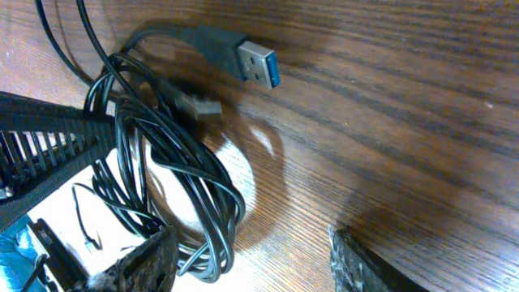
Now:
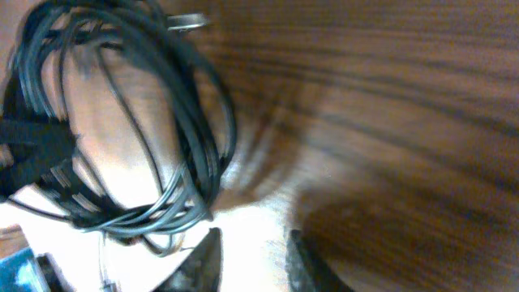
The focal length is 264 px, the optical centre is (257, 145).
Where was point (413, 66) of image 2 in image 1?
[325, 55]
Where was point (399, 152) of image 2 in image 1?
[317, 126]
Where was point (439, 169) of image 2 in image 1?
[344, 140]
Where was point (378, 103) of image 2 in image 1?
[301, 86]
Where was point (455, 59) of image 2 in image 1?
[353, 52]
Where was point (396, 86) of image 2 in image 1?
[314, 72]
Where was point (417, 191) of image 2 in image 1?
[330, 156]
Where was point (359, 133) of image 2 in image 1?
[289, 110]
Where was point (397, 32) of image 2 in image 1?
[313, 25]
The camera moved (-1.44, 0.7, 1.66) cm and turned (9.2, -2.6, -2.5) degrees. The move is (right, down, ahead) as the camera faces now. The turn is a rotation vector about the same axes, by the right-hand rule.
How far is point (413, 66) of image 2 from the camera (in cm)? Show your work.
Same point in image 1: (325, 55)
Lens distortion: small
With the camera's turn undone = (325, 55) rotated by (-9.2, 2.6, 2.5) degrees = (338, 103)
Parallax in x = 338 - 413 = -75 px
Pixels from centre = 338 - 257 = 81 px
Depth = (focal length * move right - pixels from centre * move ahead) / parallax = (264 * (-1.44) - 81 * 1.66) / (-75) = (-380.16 - 134.46) / (-75) = -514.62 / (-75) = 6.9 cm
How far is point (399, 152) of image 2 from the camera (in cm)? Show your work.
Same point in image 1: (317, 126)
Lens distortion: small
With the camera's turn undone = (317, 126) rotated by (-9.2, 2.6, 2.5) degrees = (330, 171)
Parallax in x = 330 - 399 = -69 px
Pixels from centre = 330 - 257 = 73 px
Depth = (focal length * move right - pixels from centre * move ahead) / parallax = (264 * (-1.44) - 73 * 1.66) / (-69) = (-380.16 - 121.18) / (-69) = -501.34 / (-69) = 7.3 cm
